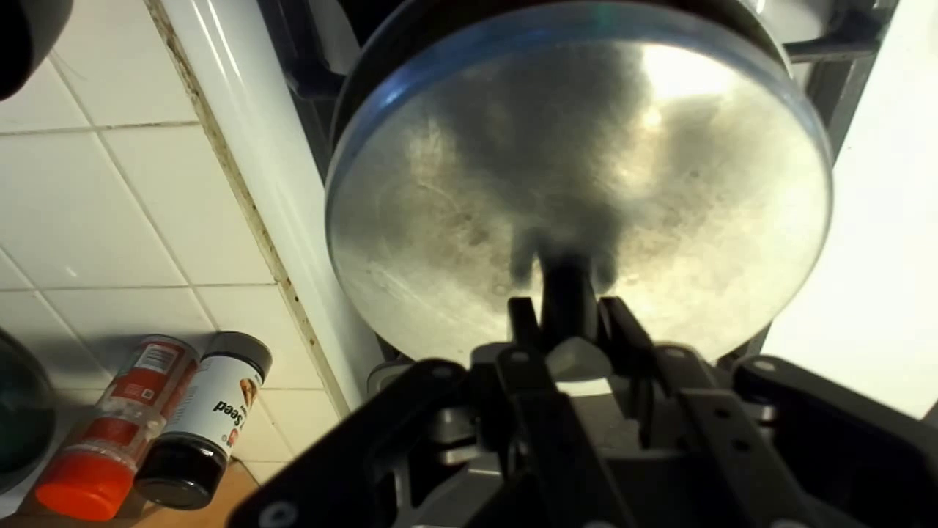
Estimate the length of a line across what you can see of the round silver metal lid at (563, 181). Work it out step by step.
Actual span ≈ 13.9 cm
Edge pixels: (326, 181), (831, 181)
Span in pixels = 831 - 326 = 505 px
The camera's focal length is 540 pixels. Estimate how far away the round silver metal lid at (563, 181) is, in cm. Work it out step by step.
Distance from the camera = focal length · actual span / span in pixels = 540 · 13.9 / 505 = 14.9 cm
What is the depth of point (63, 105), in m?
0.275
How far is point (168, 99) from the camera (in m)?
0.269
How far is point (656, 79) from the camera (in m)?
0.126
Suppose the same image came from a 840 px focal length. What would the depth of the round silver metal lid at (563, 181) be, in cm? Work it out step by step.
Distance from the camera = focal length · actual span / span in pixels = 840 · 13.9 / 505 = 23.1 cm
